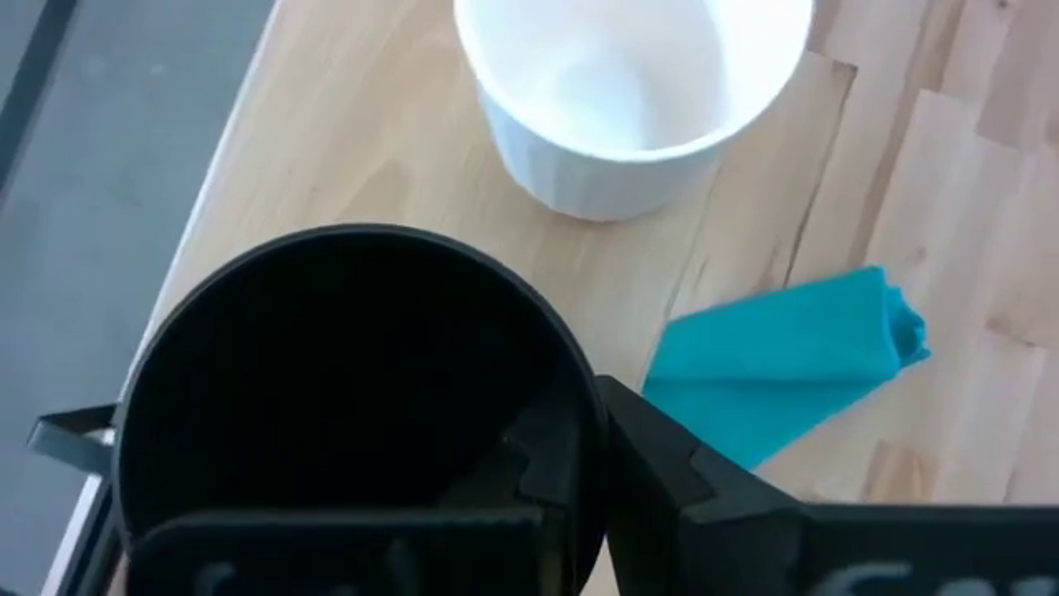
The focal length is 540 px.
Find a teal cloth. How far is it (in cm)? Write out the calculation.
Pixel: (778, 356)
Edge pixels: (747, 300), (823, 420)
Apparent span = √((823 − 747)² + (420 − 300)²) = 142 px
True span ≈ 9.0 cm
Distance = focal length × true span ÷ apparent span = 540 × 9.0 ÷ 142 = 34.2 cm
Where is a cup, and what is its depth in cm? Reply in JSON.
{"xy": [626, 81], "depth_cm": 21.7}
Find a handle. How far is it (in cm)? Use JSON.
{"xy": [60, 439], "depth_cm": 18.8}
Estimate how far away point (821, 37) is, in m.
0.372
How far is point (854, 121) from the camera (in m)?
0.367
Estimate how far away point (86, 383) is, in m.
1.143
